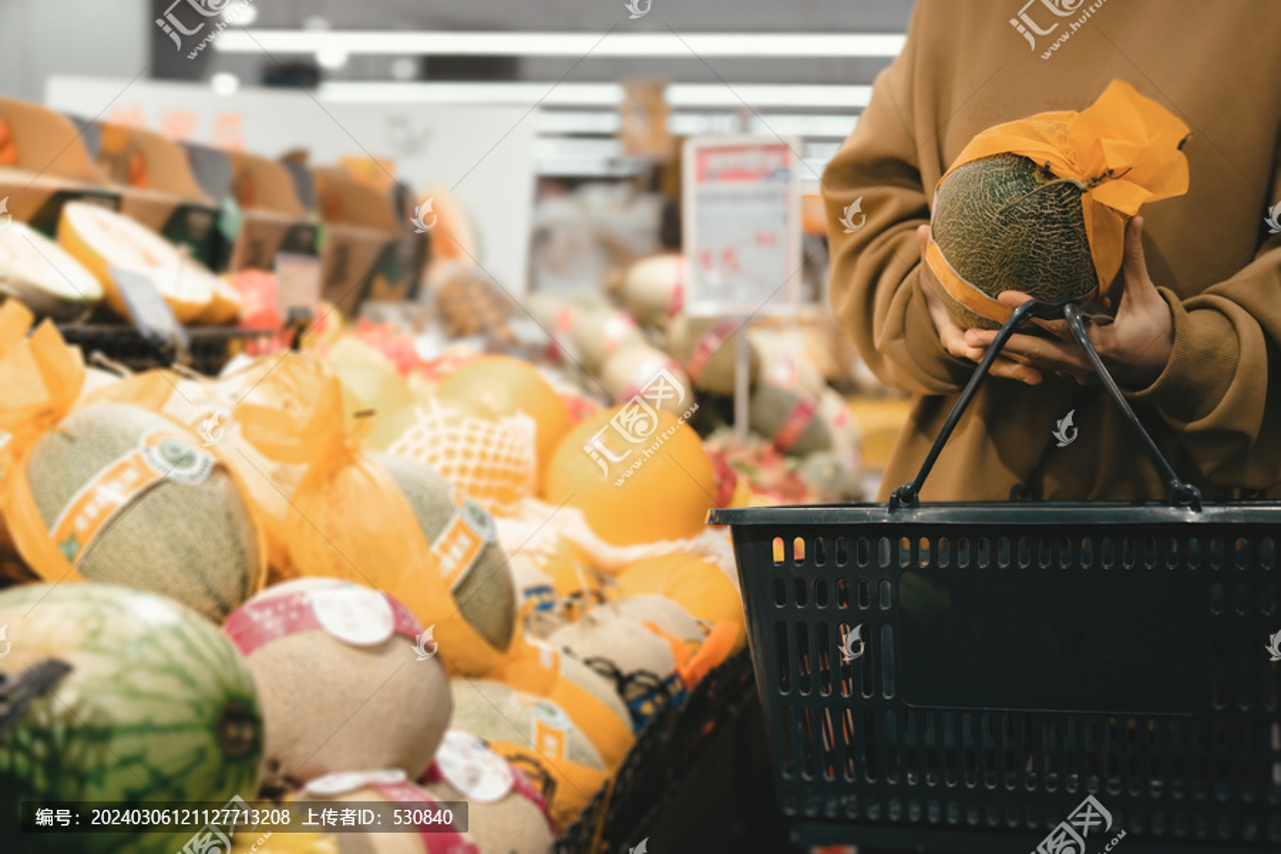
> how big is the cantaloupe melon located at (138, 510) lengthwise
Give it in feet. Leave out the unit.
0.6
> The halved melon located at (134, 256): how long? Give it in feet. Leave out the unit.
0.6
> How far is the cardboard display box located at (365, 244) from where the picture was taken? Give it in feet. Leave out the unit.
7.3
